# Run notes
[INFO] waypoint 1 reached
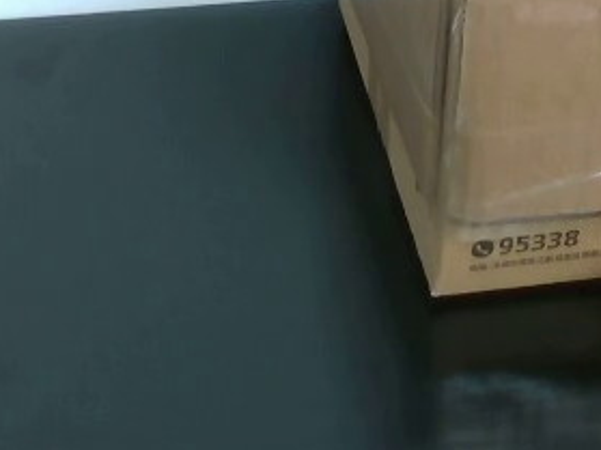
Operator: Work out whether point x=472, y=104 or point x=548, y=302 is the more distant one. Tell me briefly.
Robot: I think point x=548, y=302.
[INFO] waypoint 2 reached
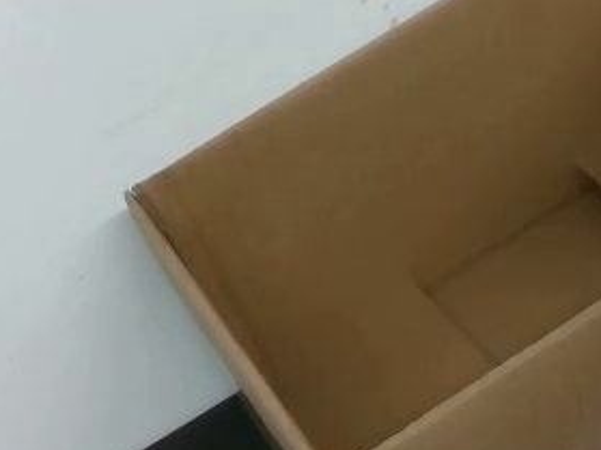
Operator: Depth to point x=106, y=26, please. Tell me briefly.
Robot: Estimated at 54.6 cm.
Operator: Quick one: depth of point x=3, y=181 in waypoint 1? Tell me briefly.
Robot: I'd estimate 52.7 cm.
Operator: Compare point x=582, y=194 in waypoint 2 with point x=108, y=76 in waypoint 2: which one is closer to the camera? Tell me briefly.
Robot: Point x=108, y=76 in waypoint 2 sits closer.
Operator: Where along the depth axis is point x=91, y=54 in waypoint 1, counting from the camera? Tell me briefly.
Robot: Estimated at 59.8 cm.
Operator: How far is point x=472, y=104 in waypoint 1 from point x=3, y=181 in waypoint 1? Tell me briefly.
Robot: About 21.2 cm apart.
